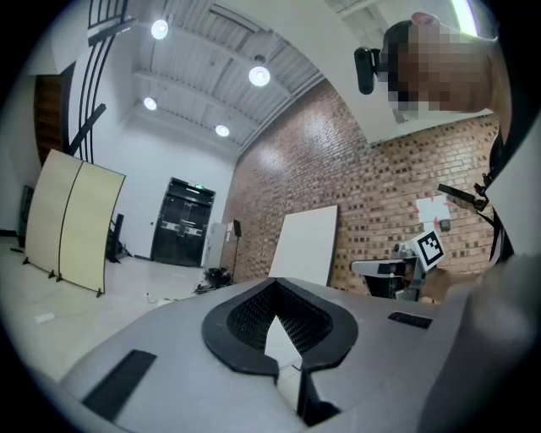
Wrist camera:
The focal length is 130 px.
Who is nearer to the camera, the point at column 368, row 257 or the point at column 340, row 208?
Depth-wise, of the point at column 368, row 257 and the point at column 340, row 208, the nearer is the point at column 368, row 257.

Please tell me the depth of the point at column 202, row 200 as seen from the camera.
From the viewpoint of this photo, the point at column 202, row 200 is 495cm away.

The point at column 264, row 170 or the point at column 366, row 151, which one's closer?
For the point at column 366, row 151 versus the point at column 264, row 170, closer to the camera is the point at column 366, row 151.

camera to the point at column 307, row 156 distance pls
Measured from the camera, the point at column 307, row 156 is 212cm away.

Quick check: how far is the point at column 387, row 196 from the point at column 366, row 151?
The distance of the point at column 387, row 196 from the point at column 366, row 151 is about 65cm.

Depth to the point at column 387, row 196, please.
From the look of it, the point at column 387, row 196 is 103cm from the camera.

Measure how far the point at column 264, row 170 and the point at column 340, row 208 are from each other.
From the point at column 264, row 170 to the point at column 340, row 208 it is 242cm.

